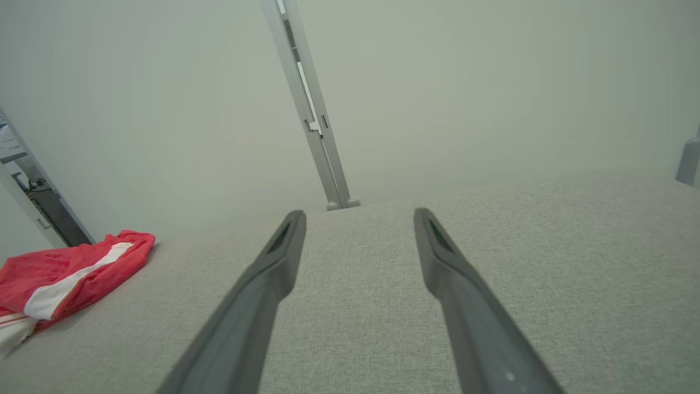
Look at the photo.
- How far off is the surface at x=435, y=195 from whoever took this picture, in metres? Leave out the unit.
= 0.467
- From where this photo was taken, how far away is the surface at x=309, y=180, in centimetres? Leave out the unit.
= 82.4
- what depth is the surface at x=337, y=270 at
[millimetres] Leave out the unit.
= 336
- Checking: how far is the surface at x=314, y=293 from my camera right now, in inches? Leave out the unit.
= 12.2
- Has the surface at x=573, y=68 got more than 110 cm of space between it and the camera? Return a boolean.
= false
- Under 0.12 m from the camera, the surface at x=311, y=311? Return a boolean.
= false
